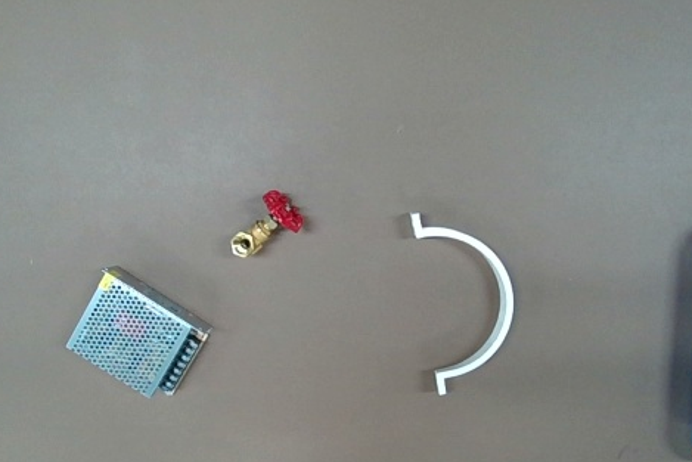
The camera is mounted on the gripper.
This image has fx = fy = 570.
To help a person at the camera spot the white curved bracket at [422, 232], should I tell them it's right or left of the red-handled brass valve at [285, 216]?
right
In this photo, which edge of the red-handled brass valve at [285, 216] faces toward the white curved bracket at [422, 232]: left or right?
right
Suppose I mirror this picture across its horizontal axis. Would the perforated metal power supply box at [135, 334] then appear on the right or left?
left
